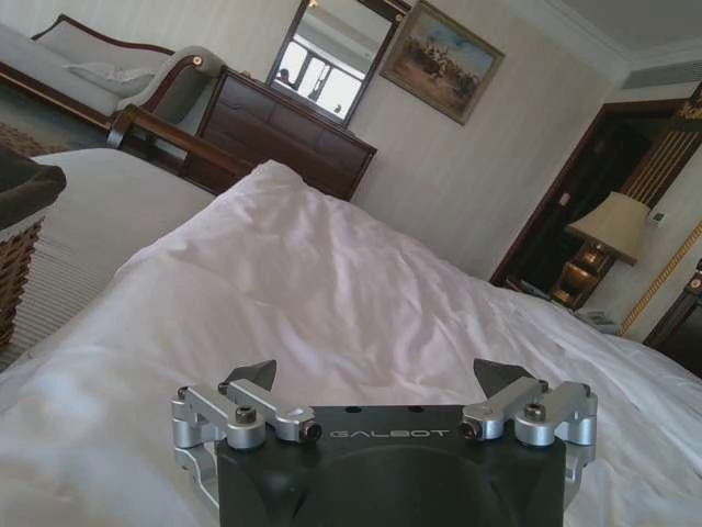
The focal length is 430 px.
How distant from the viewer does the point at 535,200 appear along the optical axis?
3769 millimetres

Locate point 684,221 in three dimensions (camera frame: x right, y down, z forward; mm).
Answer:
(1851, -270, 2387)

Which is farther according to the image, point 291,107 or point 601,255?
point 291,107

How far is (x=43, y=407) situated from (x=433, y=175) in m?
3.608

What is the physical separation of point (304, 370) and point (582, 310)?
2452mm

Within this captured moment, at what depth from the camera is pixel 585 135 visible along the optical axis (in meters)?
3.572

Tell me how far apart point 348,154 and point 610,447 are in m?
2.609

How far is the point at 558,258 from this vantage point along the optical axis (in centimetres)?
369.5

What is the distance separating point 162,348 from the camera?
0.312m

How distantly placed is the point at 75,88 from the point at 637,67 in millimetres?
3967

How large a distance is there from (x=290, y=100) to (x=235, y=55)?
0.682 metres

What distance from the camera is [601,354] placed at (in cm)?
124.3

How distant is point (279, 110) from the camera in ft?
9.569

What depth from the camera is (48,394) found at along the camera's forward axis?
24.4 centimetres

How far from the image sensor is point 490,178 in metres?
3.680

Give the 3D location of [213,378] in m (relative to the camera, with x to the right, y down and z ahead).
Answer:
(-0.104, 0.081, 0.325)

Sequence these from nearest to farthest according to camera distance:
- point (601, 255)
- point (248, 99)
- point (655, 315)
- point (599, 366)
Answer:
1. point (599, 366)
2. point (655, 315)
3. point (601, 255)
4. point (248, 99)

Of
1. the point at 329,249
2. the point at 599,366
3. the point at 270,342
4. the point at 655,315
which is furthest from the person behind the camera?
the point at 655,315

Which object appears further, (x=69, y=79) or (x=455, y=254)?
(x=455, y=254)

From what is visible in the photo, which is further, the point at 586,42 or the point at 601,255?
the point at 586,42

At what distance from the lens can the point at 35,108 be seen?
290.6 cm

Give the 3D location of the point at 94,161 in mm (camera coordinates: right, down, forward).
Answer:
(-743, -311, 1241)

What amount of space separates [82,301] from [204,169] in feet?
8.302
